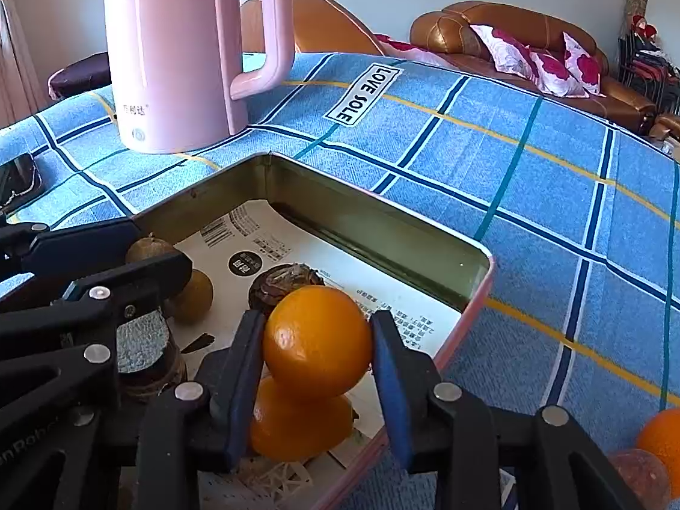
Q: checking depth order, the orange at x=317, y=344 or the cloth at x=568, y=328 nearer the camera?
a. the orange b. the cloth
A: a
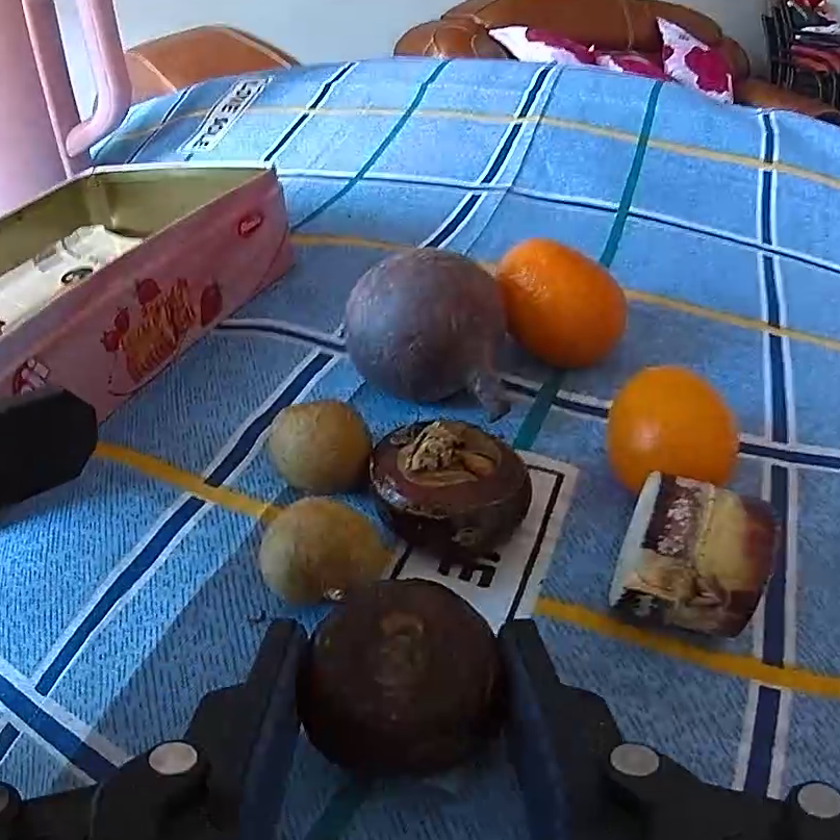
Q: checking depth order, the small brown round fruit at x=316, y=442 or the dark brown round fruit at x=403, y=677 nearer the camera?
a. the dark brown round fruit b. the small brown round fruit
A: a
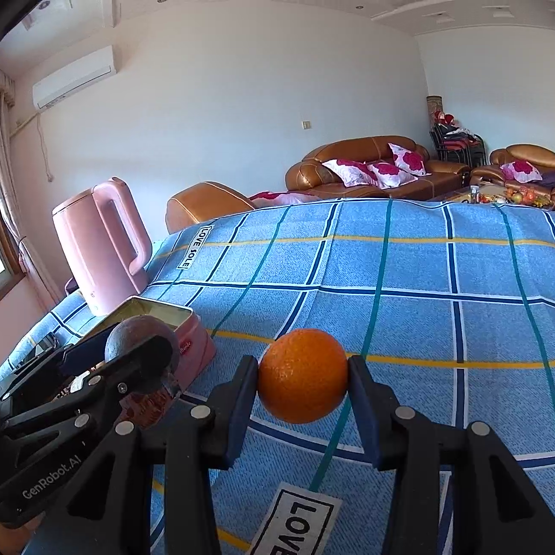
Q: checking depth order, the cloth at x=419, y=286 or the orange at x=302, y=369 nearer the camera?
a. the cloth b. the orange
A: b
